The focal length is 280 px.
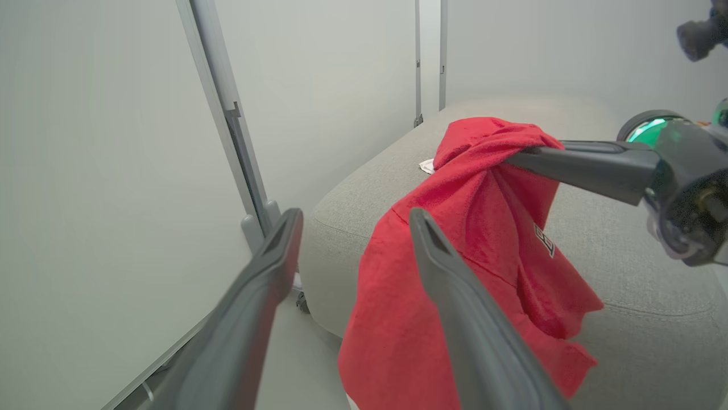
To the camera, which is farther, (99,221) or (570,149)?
(99,221)

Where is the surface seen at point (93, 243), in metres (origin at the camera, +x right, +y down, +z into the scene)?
(-0.435, 0.077, 0.424)

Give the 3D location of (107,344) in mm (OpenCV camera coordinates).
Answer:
(-448, 260, 455)

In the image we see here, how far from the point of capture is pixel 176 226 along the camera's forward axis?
0.535 metres

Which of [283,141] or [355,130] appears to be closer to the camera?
[283,141]

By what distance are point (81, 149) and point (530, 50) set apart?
140.0cm

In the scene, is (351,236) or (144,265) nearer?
(351,236)

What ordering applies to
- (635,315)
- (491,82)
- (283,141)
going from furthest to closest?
(491,82) → (283,141) → (635,315)

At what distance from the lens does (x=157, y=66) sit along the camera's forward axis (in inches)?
18.27

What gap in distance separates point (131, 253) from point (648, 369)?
714 mm

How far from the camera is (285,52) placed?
0.687 m

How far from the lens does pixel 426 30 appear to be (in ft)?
4.223

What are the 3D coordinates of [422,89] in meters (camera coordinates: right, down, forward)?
(0.302, -0.558, 1.449)

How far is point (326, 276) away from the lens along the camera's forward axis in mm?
439

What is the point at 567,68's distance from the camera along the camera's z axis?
1057mm

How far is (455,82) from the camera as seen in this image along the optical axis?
1335mm

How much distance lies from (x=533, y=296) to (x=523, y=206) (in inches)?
2.62

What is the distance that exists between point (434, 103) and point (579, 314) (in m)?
1.384

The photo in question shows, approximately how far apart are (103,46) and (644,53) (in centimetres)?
147.4

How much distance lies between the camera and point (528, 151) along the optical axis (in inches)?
6.26

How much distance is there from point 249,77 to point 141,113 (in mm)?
240

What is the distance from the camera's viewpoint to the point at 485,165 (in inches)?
6.37

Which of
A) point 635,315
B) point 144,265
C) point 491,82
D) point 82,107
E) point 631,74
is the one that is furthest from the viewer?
point 491,82
